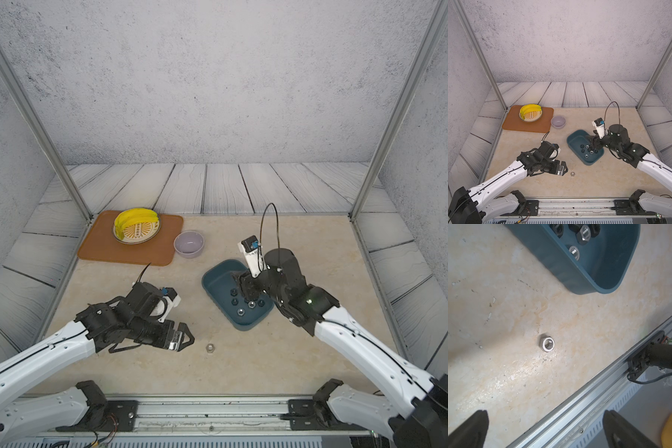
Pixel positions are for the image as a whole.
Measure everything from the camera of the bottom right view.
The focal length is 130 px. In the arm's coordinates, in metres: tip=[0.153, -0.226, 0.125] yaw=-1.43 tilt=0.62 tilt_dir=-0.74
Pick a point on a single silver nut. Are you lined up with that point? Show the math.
Single silver nut: at (547, 344)
Spot straight below the gripper: (506, 371)
Gap right in the picture: about 0.071 m
Gap up in the picture: about 0.036 m
Picture right, in the arm's axes = (cos(yaw), sin(yaw)) = (cos(-1.43), sin(-1.43)) = (0.140, -0.990)
Picture up, in the arm's axes = (-sin(yaw), cos(yaw)) = (0.990, 0.140)
Move = gap right * picture right + gap up * picture up = 0.071 * (0.140, -0.990) + 0.036 * (0.990, 0.140) = (0.046, -0.065) m
Target = tip + move = (0.153, -0.226) + (0.046, -0.065) = (0.199, -0.291) m
Length of the move = sqrt(0.046^2 + (-0.065)^2) = 0.080 m
Lined up (within 0.02 m)? 0.080 >= 0.02, so no
